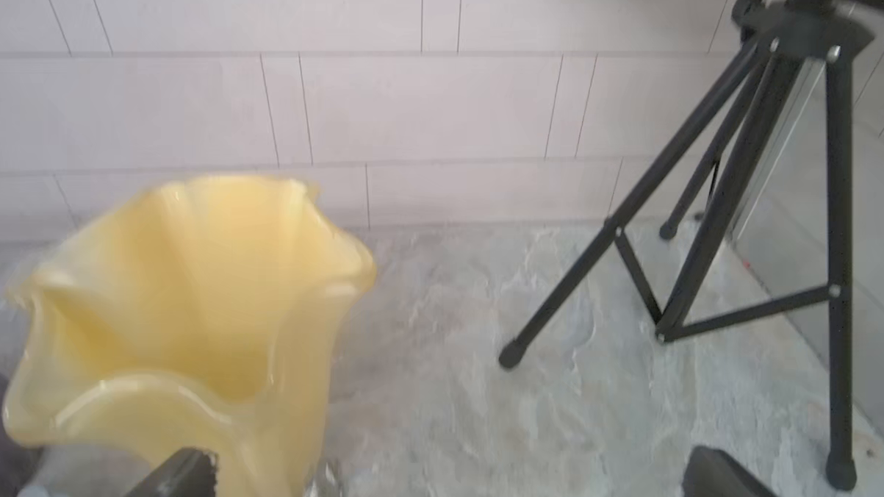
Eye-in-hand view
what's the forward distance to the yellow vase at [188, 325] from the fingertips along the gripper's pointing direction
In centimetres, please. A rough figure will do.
15 cm
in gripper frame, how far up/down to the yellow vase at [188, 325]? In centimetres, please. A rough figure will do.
down: 10 cm
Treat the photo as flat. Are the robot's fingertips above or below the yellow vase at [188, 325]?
below
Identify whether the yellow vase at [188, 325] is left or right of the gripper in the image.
left
